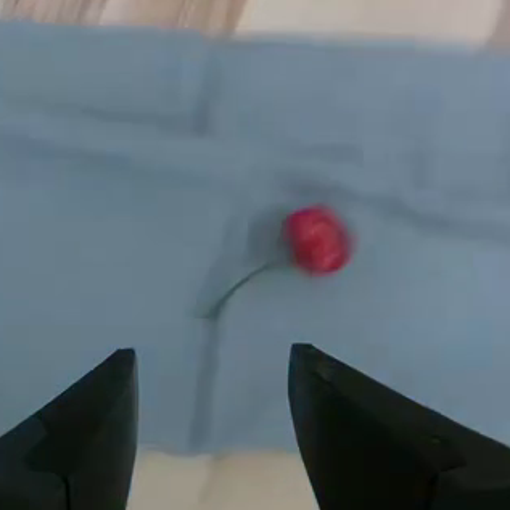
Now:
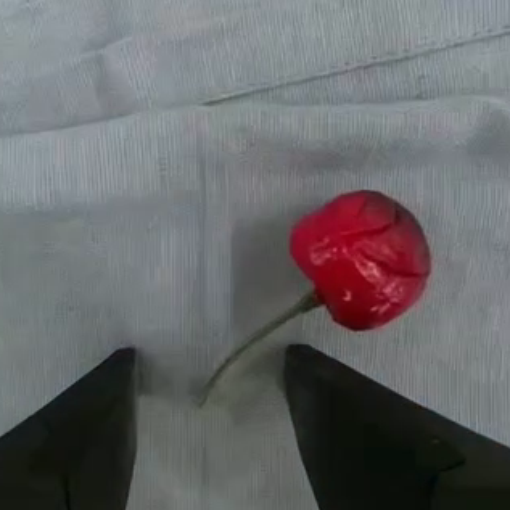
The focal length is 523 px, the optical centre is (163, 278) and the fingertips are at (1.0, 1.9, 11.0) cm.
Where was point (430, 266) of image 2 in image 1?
[353, 251]
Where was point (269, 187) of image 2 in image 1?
[276, 197]
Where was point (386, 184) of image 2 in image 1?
[335, 208]
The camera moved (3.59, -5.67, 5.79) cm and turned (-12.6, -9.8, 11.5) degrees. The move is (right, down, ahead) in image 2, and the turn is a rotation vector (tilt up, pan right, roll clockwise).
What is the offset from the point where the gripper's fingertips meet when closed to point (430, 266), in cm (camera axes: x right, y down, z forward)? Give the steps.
Same point in image 1: (353, 251)
Lens distortion: small
Without the rotation = (353, 251) rotated by (12.6, 9.8, -11.5) degrees = (451, 73)
Parallax in y = 73 - 266 = -193 px
Pixels from centre = 73 - 278 = -205 px
Depth = (focal length × move down - pixels from centre × move ahead) / parallax = (523 × (-5.67) - (-205) × 5.79) / (-193) = (-2965.41 - (-1186.95)) / (-193) = -1778.46 / (-193) = 9.2 cm
Right of the camera = (x - centre x) × depth / focal length = (430 - 163) × 9.2 / 523 = 4.7 cm
Down from the camera = (y - centre y) × depth / focal length = (266 - 278) × 9.2 / 523 = -0.2 cm
From the fingertips = (right, down, depth) - fingertips = (4.7, -0.2, 9.2) - (1.0, 1.9, 11.0) = (3.7, -2.1, -1.8) cm
Between the fingers? no
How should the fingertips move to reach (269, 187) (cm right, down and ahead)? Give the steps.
Same point in image 1: (276, 197)
Lens distortion: small
Without the rotation = (276, 197) rotated by (12.6, 9.8, -11.5) degrees = (352, 32)
Parallax in y = 32 - 187 = -155 px
Pixels from centre = 32 - 278 = -246 px
Depth = (focal length × move down - pixels from centre × move ahead) / parallax = (523 × (-5.67) - (-246) × 5.79) / (-155) = (-2965.41 - (-1424.34)) / (-155) = -1541.07 / (-155) = 9.9 cm
Right of the camera = (x - centre x) × depth / focal length = (269 - 163) × 9.9 / 523 = 2.0 cm
Down from the camera = (y - centre y) × depth / focal length = (187 - 278) × 9.9 / 523 = -1.7 cm
From the fingertips = (right, down, depth) - fingertips = (2.0, -1.7, 9.9) - (1.0, 1.9, 11.0) = (1.0, -3.6, -1.1) cm
Between the fingers? no
